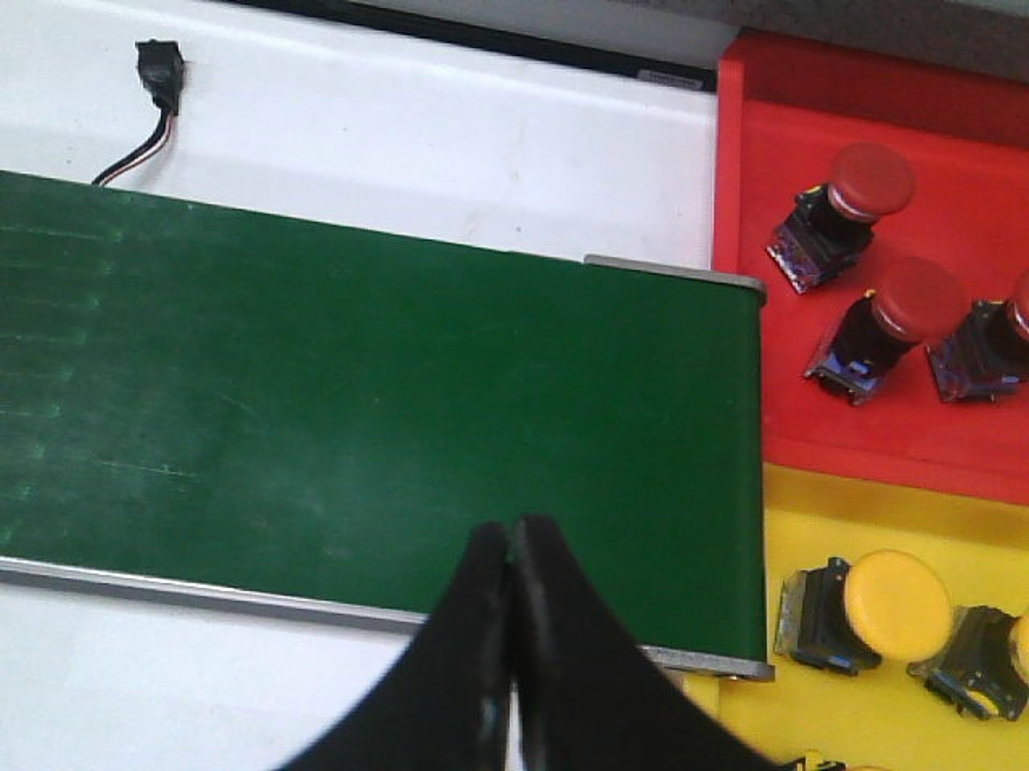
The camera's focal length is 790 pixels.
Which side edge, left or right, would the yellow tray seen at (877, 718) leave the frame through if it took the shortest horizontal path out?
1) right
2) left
1) right
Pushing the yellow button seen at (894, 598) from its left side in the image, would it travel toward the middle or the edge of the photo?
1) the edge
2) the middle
1) the edge
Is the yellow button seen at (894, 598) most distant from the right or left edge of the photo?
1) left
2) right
1) left
